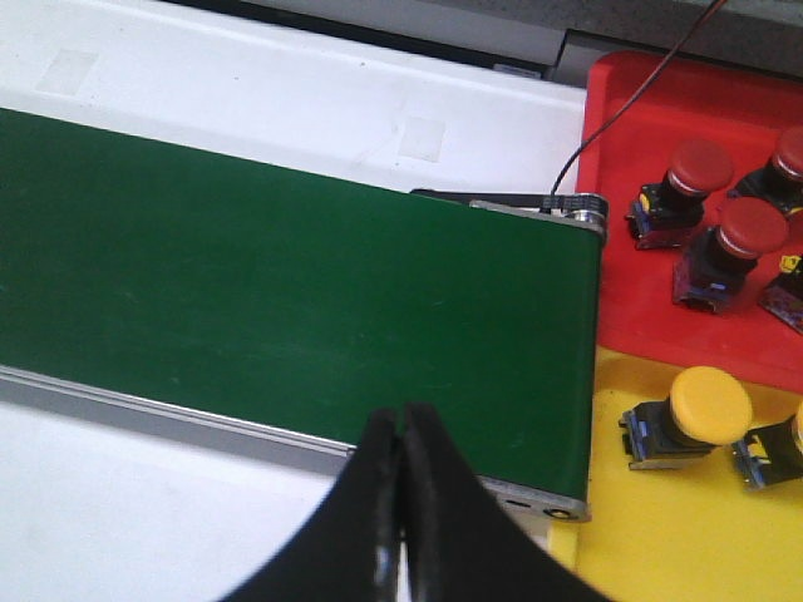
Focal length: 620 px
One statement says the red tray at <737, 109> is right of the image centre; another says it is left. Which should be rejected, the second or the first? the second
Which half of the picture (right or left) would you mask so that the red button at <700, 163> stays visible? left
